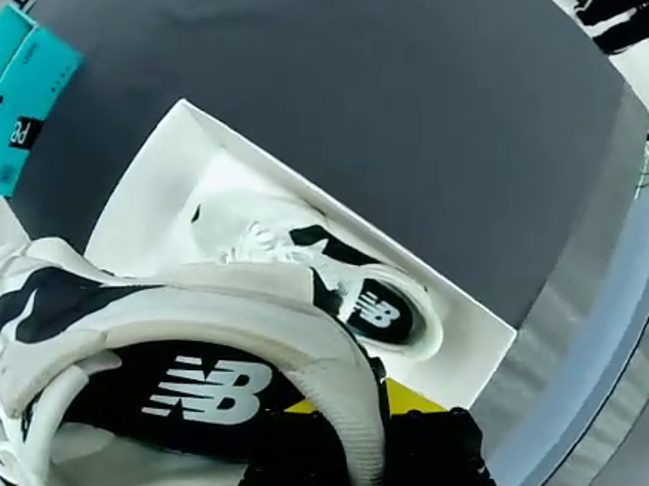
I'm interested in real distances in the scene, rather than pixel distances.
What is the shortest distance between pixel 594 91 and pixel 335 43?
0.498m

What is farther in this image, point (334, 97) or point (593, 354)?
point (593, 354)

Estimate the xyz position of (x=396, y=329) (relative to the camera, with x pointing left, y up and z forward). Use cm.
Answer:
(-7.7, -9.5, 32.5)

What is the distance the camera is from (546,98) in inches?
14.92

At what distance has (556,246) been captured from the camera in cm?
38.2

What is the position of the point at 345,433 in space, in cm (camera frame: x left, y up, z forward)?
(-0.4, -5.0, 7.2)

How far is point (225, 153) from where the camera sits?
373mm

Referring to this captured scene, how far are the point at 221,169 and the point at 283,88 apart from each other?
0.435ft

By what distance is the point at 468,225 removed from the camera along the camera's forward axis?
38.0 cm

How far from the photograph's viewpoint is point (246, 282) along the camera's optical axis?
0.413 ft

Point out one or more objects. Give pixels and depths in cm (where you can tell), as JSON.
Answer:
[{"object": "shoebox", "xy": [180, 157], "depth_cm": 29.9}, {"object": "sneaker", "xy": [165, 359]}]

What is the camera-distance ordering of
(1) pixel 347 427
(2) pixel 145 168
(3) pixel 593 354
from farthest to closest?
(3) pixel 593 354 → (2) pixel 145 168 → (1) pixel 347 427

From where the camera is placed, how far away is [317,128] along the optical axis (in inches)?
14.83

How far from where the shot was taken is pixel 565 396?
1.368 feet

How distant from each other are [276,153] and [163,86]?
214 millimetres

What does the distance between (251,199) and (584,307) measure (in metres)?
0.541

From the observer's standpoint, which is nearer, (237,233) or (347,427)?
(347,427)

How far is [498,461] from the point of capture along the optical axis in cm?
41.2
